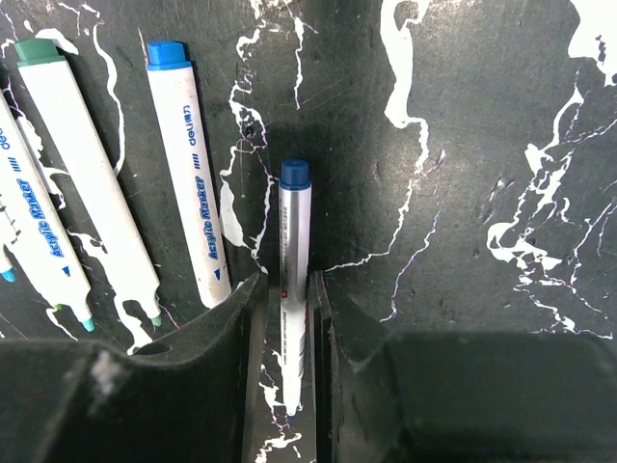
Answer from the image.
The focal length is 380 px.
I need to know: is point (232, 254) over 30 centimetres from the camera? Answer yes or no.
=> no
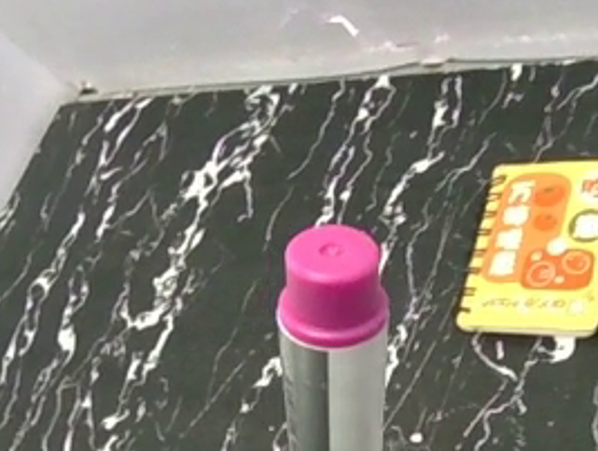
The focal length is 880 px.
I need to know: is point (482, 229) over 23 centimetres from the camera? Answer yes or no.
=> yes
